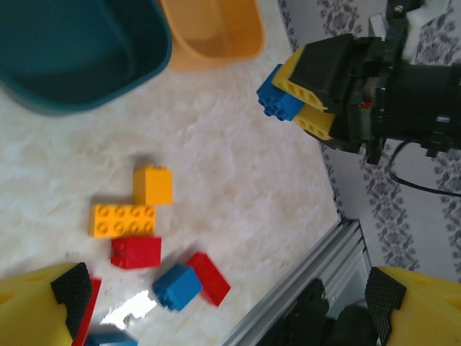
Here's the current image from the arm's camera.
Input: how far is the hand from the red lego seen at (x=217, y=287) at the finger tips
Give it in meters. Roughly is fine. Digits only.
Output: 0.28
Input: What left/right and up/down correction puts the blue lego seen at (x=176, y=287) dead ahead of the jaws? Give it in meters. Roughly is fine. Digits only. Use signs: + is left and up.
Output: 0.05, -0.17
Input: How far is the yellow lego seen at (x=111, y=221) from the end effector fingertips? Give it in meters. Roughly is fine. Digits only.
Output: 0.22
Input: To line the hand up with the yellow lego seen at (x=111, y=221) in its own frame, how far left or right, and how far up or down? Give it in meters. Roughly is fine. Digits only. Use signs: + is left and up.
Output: 0.12, -0.09
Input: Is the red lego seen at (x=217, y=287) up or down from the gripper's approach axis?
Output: down
